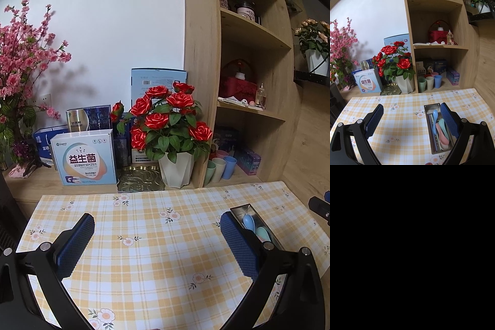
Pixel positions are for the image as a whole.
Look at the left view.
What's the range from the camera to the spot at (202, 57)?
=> Estimated at 49 cm.
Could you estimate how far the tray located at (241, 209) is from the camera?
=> I'd estimate 50 cm.
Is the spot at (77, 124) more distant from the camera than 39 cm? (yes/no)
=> yes
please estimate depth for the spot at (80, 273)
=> Roughly 28 cm from the viewpoint.
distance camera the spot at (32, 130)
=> I'd estimate 69 cm.
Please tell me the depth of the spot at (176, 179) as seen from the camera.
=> 64 cm, roughly.
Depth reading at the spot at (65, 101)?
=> The camera is 70 cm from the spot at (65, 101).
